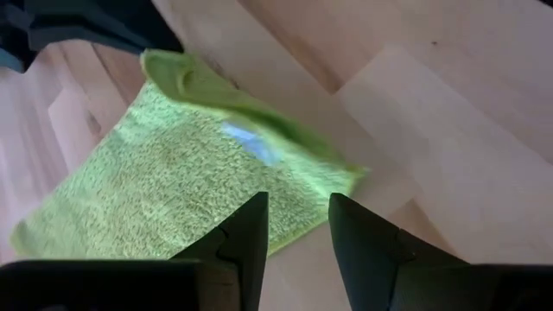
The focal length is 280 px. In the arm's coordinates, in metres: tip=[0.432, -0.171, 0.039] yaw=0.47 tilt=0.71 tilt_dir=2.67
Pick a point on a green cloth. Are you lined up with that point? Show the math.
Green cloth: at (169, 174)
Going straight down, the gripper lands at: (332, 209)
Offset right in the picture ≈ -0.109 m
Offset up in the picture ≈ 0.025 m
Picture right, in the arm's axes = (cos(yaw), sin(yaw)) = (cos(0.47), sin(0.47)) = (0.892, 0.453)
Picture up, in the arm's axes = (-sin(yaw), cos(yaw)) = (-0.453, 0.892)
Move = offset right · picture right + offset up · picture up = -0.109 · (0.892, 0.453) + 0.025 · (-0.453, 0.892) = (-0.109, -0.027) m
Target = tip + move = (0.432, -0.171) + (-0.109, -0.027) = (0.323, -0.198) m
Length of the move = √((-0.109)² + (-0.027)²) = 0.112 m
Lined up (within 0.02 m)? 0.112 ≥ 0.02, so no
